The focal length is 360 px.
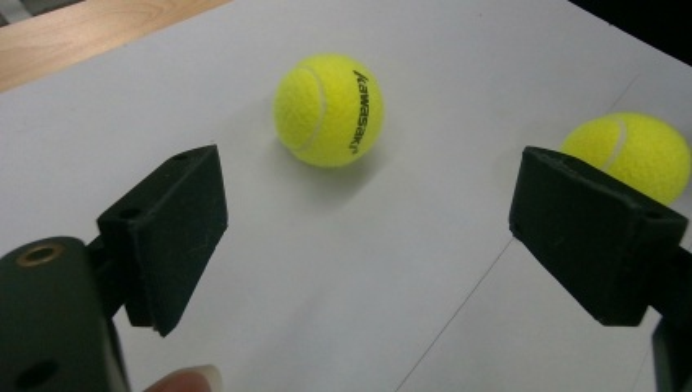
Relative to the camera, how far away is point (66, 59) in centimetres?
28.2

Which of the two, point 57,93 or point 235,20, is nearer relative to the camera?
point 57,93

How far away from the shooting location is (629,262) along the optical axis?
0.07 m

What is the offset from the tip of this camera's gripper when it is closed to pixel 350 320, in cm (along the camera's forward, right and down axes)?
(7.8, -0.3, 7.0)

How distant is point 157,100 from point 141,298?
0.21 metres

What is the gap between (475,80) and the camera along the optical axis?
300 mm

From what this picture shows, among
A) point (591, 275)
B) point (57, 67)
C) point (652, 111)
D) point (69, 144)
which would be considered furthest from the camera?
point (652, 111)

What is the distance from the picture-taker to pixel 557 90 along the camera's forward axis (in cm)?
30.9

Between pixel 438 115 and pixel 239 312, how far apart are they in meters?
0.20

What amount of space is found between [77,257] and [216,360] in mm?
124

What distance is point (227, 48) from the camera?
27.9 cm

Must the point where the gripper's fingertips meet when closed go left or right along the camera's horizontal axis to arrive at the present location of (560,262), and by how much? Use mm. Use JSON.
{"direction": "right", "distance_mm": 46}

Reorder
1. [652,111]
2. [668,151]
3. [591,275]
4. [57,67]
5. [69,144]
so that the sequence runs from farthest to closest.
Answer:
1. [652,111]
2. [57,67]
3. [69,144]
4. [668,151]
5. [591,275]

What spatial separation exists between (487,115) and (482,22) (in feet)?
0.42

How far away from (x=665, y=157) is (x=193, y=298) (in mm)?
264

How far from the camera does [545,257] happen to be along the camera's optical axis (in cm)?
8.8

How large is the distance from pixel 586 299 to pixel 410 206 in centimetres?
15.1

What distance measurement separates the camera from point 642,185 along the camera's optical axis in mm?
196

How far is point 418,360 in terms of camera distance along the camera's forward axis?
18.1 centimetres

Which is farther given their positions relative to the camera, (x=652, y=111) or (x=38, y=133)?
(x=652, y=111)

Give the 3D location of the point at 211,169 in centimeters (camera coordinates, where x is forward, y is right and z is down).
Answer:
(9.2, -3.5, -0.7)

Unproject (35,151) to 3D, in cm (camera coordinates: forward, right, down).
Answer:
(21.2, -18.8, -2.7)

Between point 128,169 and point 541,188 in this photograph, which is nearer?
point 541,188

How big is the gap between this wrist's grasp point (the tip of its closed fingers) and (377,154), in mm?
140

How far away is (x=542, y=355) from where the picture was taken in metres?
0.19

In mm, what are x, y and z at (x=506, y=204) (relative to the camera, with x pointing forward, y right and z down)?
(238, 108, 6)

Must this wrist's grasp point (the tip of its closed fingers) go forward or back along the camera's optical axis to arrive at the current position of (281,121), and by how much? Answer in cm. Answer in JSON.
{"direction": "forward", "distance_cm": 9.1}
